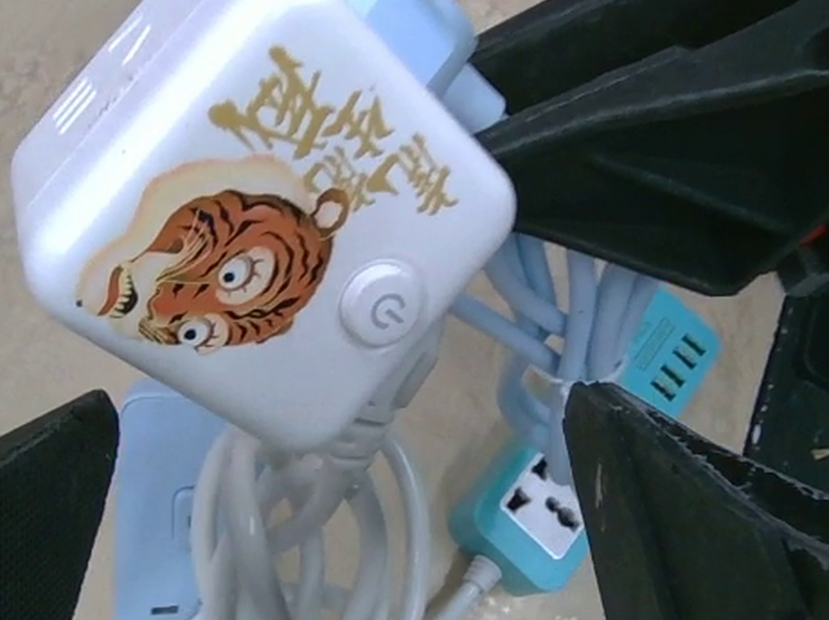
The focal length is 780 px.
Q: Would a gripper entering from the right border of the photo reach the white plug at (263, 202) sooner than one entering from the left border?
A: No.
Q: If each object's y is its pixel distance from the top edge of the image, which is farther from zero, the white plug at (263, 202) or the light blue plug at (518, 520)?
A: The light blue plug.
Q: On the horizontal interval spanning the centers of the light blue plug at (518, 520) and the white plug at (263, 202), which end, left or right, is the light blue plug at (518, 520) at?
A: Right.
